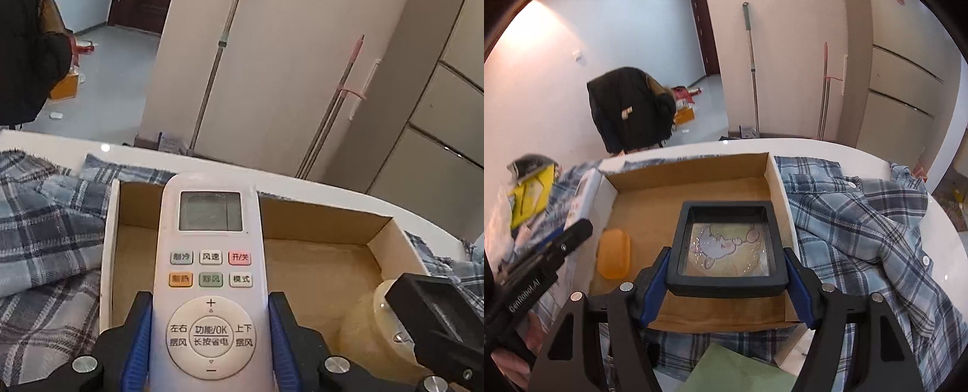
<question>In terms of distance from the camera, does the white remote at <211, 337> exceed the point at <217, 111>?
1. No 2. Yes</question>
<answer>1</answer>
<question>Using depth, how far is the white remote at <211, 337> from the point at <217, 111>?
1. 220 centimetres 2. 147 centimetres 3. 328 centimetres 4. 491 centimetres</question>
<answer>2</answer>
<question>How far into the scene is the point at <19, 55>, counting from the camera?
1. 171 centimetres 2. 90 centimetres</question>
<answer>2</answer>
<question>How far does the point at <113, 72> lie from the point of view of this shot?
1. 238 centimetres 2. 142 centimetres</question>
<answer>1</answer>
<question>Which has the larger distance to the camera, the point at <62, 313> or the point at <344, 325>?
1. the point at <62, 313> 2. the point at <344, 325></question>
<answer>2</answer>
<question>What's the camera's distance to the point at <341, 91>?
1. 13 centimetres 2. 28 centimetres 3. 121 centimetres 4. 58 centimetres</question>
<answer>3</answer>
